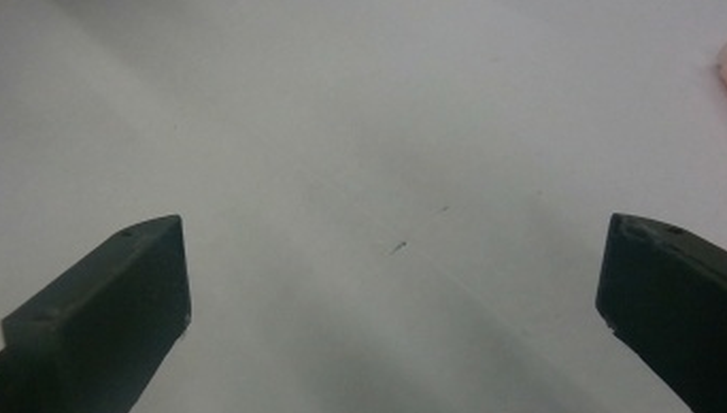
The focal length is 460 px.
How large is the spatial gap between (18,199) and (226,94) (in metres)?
0.085

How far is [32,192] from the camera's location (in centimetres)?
16.7

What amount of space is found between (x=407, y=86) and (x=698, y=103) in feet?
0.314

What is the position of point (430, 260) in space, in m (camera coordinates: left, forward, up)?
(-0.020, 0.138, -0.016)

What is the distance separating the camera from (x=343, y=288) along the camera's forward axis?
13.7cm

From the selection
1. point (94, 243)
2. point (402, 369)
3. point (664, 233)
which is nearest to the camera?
point (664, 233)

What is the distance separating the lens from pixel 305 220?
149mm

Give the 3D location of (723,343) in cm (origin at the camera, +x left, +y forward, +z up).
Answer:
(-5.2, 6.8, -2.0)

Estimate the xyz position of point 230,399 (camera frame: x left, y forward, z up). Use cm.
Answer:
(3.7, 12.6, -5.3)

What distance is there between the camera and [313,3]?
0.197 meters

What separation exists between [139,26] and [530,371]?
0.678ft

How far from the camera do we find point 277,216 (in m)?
0.151

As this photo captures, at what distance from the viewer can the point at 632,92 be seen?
0.158 meters

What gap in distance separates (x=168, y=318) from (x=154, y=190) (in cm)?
9.3

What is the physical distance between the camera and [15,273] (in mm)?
152

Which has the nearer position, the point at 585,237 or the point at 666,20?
the point at 585,237

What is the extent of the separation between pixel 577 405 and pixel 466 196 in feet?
0.211

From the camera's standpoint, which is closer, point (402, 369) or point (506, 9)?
point (402, 369)

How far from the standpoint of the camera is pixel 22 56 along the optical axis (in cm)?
20.3

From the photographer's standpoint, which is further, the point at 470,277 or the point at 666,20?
the point at 666,20

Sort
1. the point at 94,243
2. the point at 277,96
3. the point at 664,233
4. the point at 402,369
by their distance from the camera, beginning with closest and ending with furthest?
the point at 664,233
the point at 402,369
the point at 94,243
the point at 277,96

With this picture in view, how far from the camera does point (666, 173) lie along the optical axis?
0.143 m

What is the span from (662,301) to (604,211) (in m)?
0.067
